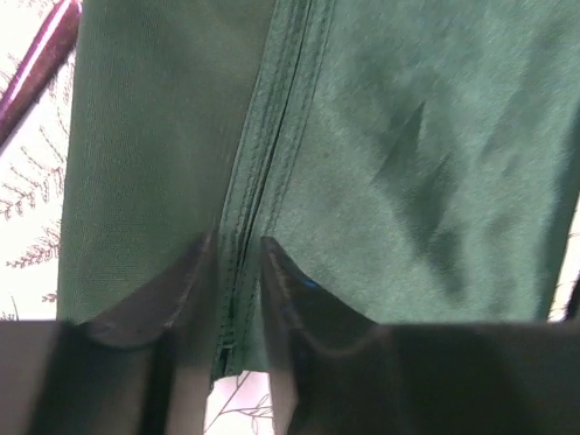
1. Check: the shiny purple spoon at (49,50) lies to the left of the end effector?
Yes.
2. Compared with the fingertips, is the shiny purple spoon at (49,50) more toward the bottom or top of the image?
Top.
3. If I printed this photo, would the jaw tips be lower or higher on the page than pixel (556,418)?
Higher.
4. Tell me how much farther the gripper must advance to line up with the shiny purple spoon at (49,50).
4.6 cm.
